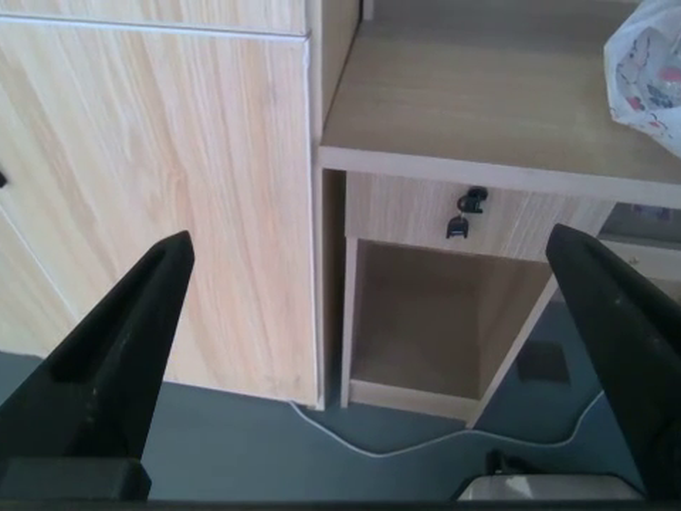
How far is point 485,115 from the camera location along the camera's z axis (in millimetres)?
538

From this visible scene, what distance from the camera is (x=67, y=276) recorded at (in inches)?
27.65

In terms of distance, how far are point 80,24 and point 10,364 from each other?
88.9 centimetres

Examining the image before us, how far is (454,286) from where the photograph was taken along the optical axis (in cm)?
107.3

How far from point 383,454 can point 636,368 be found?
0.949 m

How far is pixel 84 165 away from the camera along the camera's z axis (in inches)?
21.17

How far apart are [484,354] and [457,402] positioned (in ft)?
0.371

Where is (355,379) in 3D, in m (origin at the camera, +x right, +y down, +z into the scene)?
(0.029, 0.250, 0.936)

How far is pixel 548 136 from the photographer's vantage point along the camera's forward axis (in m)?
0.516

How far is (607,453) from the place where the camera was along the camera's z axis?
3.249 ft

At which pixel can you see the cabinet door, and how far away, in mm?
(126, 169), 536 mm

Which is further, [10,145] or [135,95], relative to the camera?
[10,145]

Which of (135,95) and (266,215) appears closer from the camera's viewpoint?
(135,95)

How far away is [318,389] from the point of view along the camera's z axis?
34.95 inches

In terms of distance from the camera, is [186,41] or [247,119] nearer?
[186,41]

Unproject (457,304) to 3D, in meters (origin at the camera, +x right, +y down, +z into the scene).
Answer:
(0.258, 0.109, 1.043)

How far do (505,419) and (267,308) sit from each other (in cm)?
63.0

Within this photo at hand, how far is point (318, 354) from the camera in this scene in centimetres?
79.5
